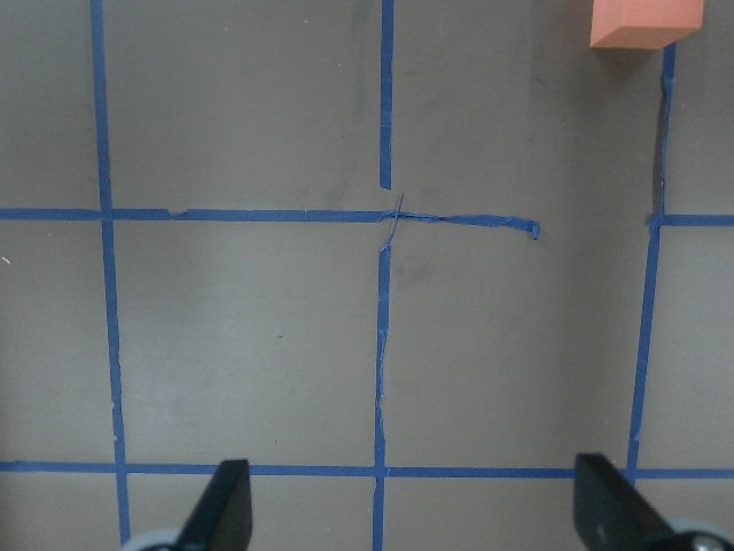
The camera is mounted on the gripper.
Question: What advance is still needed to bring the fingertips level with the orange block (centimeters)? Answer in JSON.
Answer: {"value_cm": 25.8}

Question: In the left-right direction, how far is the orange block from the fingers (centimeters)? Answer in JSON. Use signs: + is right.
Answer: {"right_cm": 17.4}

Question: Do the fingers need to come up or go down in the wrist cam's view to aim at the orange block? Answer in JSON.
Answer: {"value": "up"}

